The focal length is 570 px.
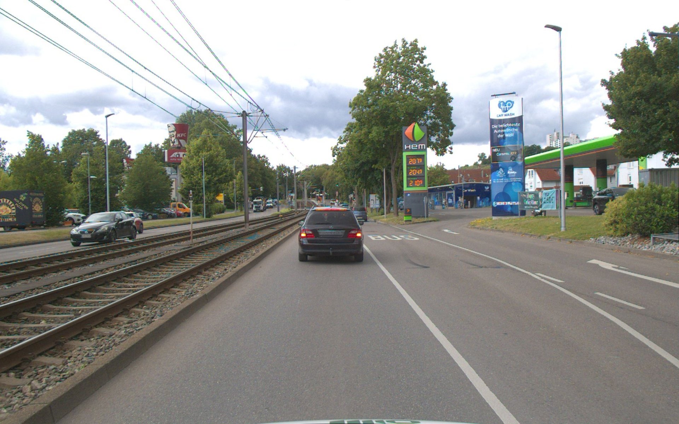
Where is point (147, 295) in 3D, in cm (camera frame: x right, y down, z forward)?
(-309, 130, 894)

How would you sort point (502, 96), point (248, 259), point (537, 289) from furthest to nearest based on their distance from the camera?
point (502, 96), point (248, 259), point (537, 289)

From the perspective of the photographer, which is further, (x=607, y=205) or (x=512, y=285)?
(x=607, y=205)

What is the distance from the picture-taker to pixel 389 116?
5056 centimetres

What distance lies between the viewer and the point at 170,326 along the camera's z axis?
6.84 metres

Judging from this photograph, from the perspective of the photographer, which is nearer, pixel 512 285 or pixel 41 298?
pixel 41 298

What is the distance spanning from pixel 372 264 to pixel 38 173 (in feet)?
126

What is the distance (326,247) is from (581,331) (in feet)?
26.5

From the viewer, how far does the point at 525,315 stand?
26.6ft

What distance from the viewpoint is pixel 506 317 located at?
26.5 ft

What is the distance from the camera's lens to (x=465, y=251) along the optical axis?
19620mm

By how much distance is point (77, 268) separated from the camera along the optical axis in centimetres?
1435

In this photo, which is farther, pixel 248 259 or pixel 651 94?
pixel 651 94

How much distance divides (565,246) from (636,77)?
30.5ft

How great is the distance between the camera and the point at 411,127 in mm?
48707

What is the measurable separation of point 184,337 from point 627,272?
32.7 ft

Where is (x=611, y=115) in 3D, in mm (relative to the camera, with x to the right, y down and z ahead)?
(12024, -4016, 25720)

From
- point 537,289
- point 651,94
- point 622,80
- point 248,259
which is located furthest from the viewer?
point 622,80

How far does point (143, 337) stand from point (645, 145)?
23.9 meters

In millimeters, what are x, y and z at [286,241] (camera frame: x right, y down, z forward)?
(-2519, 1348, 24791)

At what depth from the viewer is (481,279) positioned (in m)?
12.2

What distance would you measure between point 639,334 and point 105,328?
651cm

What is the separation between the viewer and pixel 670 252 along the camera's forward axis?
14718 mm
